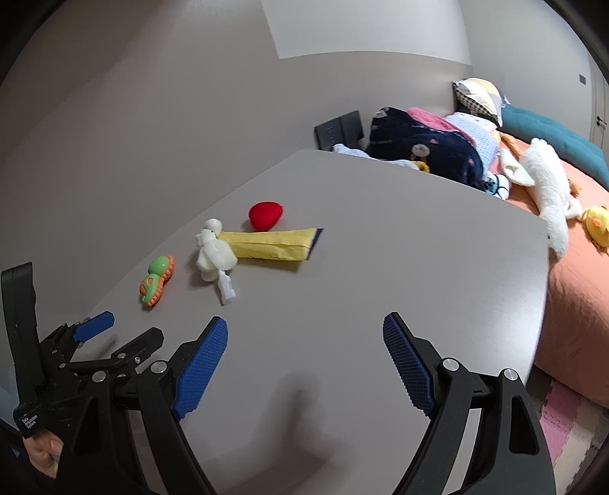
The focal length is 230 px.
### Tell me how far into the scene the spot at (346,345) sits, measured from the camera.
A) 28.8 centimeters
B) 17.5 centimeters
B) 17.5 centimeters

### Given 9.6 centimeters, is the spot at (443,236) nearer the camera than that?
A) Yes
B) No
B) No

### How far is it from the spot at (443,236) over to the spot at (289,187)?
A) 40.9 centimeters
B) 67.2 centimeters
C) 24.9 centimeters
C) 24.9 centimeters

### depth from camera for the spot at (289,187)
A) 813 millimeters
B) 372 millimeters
B) 372 millimeters

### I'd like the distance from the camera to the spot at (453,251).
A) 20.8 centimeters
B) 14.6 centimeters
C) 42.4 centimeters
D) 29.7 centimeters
A) 20.8 centimeters

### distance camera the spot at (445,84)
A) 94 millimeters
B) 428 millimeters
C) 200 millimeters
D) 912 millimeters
D) 912 millimeters

